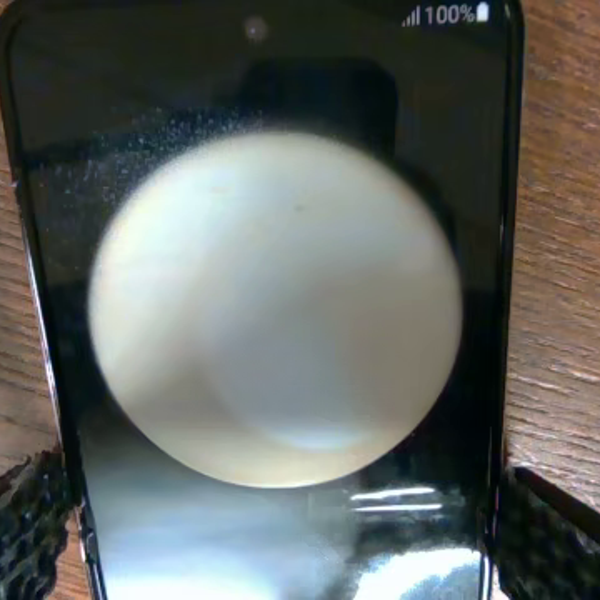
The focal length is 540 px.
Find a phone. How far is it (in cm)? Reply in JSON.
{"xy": [139, 80], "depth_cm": 7.5}
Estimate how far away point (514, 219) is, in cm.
8.3
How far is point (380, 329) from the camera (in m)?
0.08
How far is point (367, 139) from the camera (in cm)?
7.6
